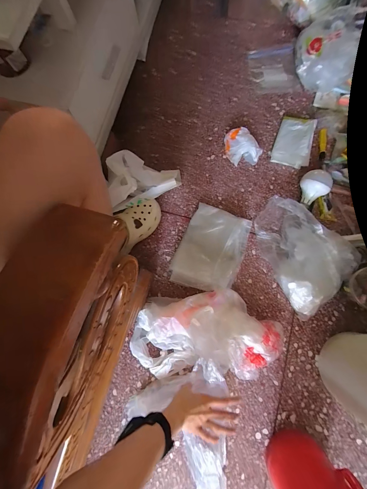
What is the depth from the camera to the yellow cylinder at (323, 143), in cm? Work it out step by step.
Edges: (323, 128), (322, 161)
Real span across the line of sight ≈ 11.6 cm
Apparent span = √((323 - 322)² + (161 - 128)²) = 33 px
Focal length ≈ 220 px
Depth = focal length · real span / apparent span = 220 · 11.6 / 33 = 77.3 cm
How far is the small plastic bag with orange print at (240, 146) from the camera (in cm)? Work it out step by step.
Edges: (236, 128), (236, 166)
Real span across the line of sight ≈ 13.5 cm
Apparent span = 166 - 128 = 38 px
Depth = focal length · real span / apparent span = 220 · 13.5 / 38 = 78.2 cm
